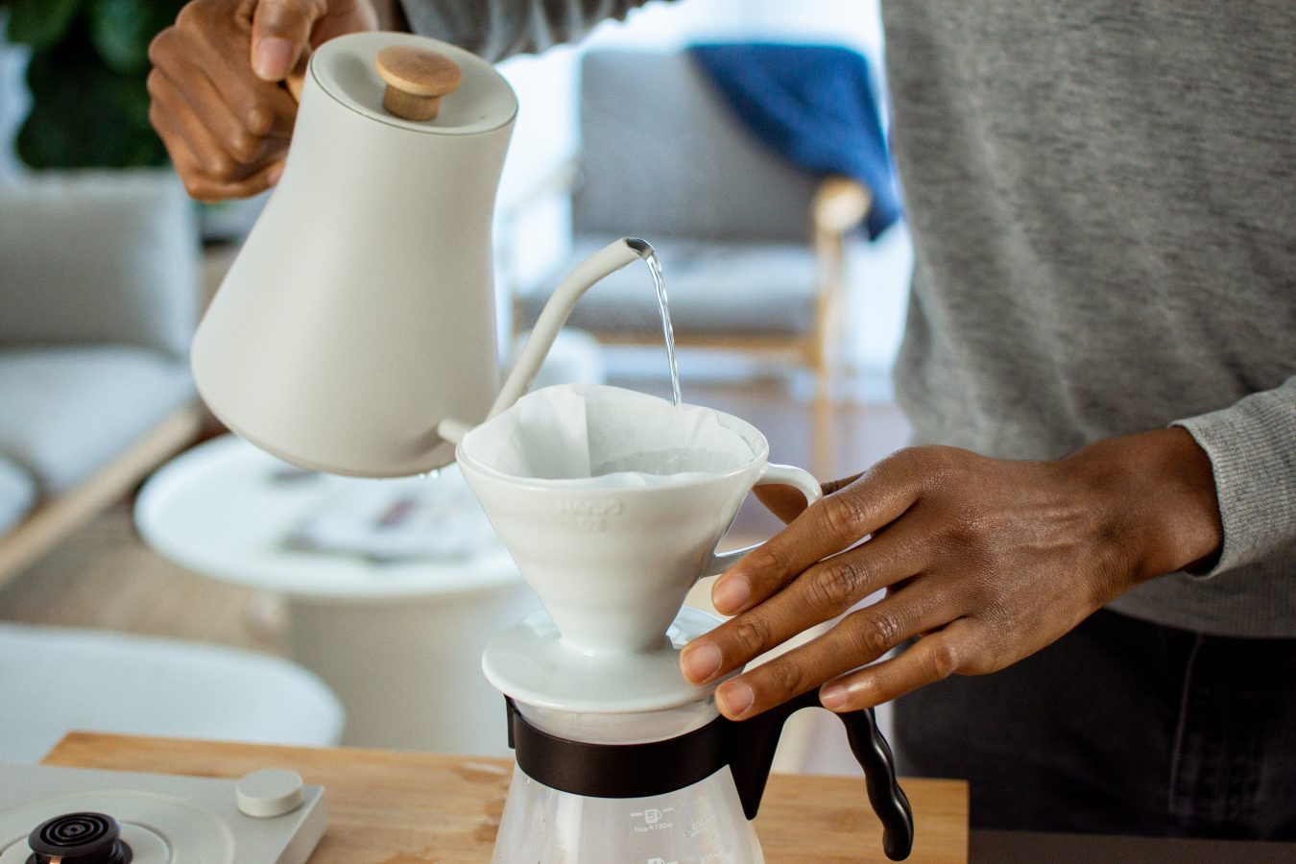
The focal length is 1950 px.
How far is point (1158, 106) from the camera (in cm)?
94.0
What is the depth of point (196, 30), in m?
0.89
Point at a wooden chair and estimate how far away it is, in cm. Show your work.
Location: (704, 226)
Edge pixels: (584, 59), (836, 377)
Size in pixels = √((836 − 584)² + (377 − 59)²) = 406 px
Physical size ≈ 71.3 cm
Distance from the camera = focal length × physical size / size in pixels = 1950 × 71.3 / 406 = 342.5 cm
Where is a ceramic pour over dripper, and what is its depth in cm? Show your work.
Location: (614, 504)
Edge pixels: (469, 486), (817, 496)
Size in pixels = √((817 − 469)² + (496 − 486)²) = 348 px
Physical size ≈ 12.8 cm
Distance from the camera = focal length × physical size / size in pixels = 1950 × 12.8 / 348 = 71.7 cm
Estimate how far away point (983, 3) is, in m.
0.97
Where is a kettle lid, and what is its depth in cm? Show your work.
Location: (370, 87)
Edge pixels: (310, 61), (515, 108)
Size in pixels = √((515 − 310)² + (108 − 61)²) = 210 px
Physical size ≈ 8.8 cm
Distance from the camera = focal length × physical size / size in pixels = 1950 × 8.8 / 210 = 81.7 cm
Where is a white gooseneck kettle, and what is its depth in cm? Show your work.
Location: (378, 270)
Edge pixels: (324, 468), (437, 44)
Size in pixels = √((437 − 324)² + (468 − 44)²) = 439 px
Physical size ≈ 18.3 cm
Distance from the camera = focal length × physical size / size in pixels = 1950 × 18.3 / 439 = 81.3 cm
